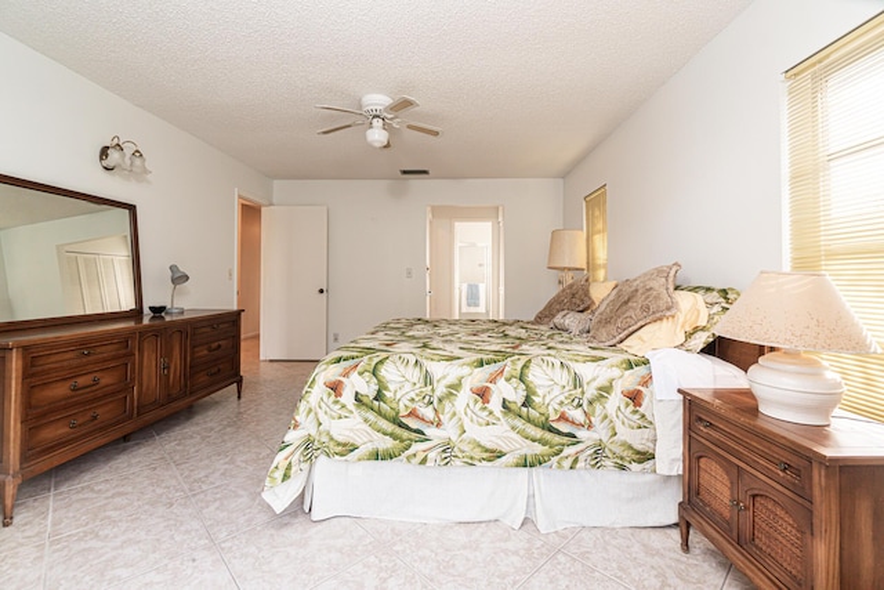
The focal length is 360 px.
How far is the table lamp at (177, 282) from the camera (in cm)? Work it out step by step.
Edges: (175, 264), (172, 314)
Actual size ≈ 40.3 cm
Size in pixels = √((175 − 172)² + (314 − 264)²) = 50 px
Depth = focal length × actual size ÷ size in pixels = 360 × 40.3 ÷ 50 = 290.2 cm
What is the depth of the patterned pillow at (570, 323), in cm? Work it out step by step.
Edges: (551, 322), (591, 324)
Actual size ≈ 26.6 cm
Size in pixels = √((591 − 551)² + (324 − 322)²) = 40 px
Depth = focal length × actual size ÷ size in pixels = 360 × 26.6 ÷ 40 = 239.4 cm
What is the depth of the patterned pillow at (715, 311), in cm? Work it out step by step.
Edges: (699, 285), (699, 352)
Actual size ≈ 30.6 cm
Size in pixels = 352 − 285 = 67 px
Depth = focal length × actual size ÷ size in pixels = 360 × 30.6 ÷ 67 = 164.4 cm
